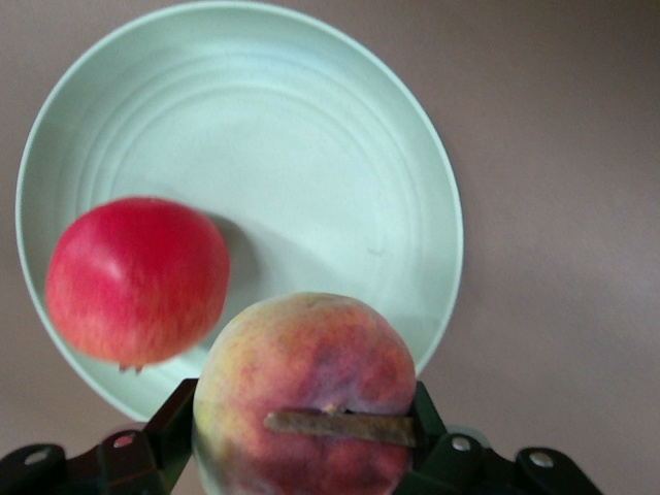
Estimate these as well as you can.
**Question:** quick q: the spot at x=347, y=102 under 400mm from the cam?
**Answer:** Yes.

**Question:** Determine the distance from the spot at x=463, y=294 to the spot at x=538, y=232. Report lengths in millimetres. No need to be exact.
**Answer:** 50

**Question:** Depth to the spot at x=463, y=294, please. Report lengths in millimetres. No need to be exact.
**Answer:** 213

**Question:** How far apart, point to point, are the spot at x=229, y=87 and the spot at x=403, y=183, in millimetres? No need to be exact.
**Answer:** 100

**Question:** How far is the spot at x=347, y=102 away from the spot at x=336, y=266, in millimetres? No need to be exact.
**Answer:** 84

